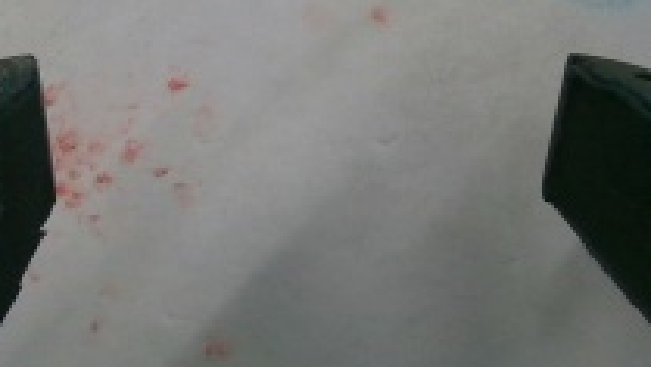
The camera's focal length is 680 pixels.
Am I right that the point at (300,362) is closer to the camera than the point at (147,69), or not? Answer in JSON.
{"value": true}

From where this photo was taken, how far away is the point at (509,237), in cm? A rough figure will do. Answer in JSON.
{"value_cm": 12}

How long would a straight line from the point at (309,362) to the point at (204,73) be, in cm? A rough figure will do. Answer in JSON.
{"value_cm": 7}

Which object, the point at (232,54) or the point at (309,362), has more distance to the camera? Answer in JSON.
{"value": "point at (232,54)"}

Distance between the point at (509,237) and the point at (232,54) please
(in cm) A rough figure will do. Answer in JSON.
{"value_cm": 7}

